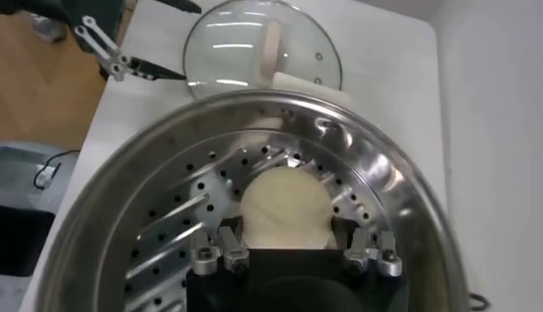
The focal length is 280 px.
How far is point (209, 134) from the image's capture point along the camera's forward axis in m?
0.261

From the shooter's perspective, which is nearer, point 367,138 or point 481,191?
point 367,138

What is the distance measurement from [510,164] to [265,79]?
1.252 ft

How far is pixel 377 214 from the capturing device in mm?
271

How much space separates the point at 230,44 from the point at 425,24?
1.412 ft

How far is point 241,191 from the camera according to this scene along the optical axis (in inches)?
10.71

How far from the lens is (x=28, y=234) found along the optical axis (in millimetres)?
746

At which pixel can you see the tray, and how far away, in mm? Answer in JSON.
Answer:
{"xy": [170, 229], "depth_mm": 252}

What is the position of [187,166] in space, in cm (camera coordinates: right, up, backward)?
(-8.5, -0.9, -27.2)

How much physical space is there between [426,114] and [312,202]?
1.353ft

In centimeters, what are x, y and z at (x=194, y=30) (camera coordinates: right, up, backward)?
(-14.0, 22.1, -48.5)

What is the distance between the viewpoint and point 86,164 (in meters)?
0.398

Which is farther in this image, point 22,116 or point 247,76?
point 22,116

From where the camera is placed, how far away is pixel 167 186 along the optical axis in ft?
0.857

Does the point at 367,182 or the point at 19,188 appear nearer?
the point at 367,182

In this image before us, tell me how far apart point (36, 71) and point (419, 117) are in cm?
146.4

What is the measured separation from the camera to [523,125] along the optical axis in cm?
38.9

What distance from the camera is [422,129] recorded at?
515 mm
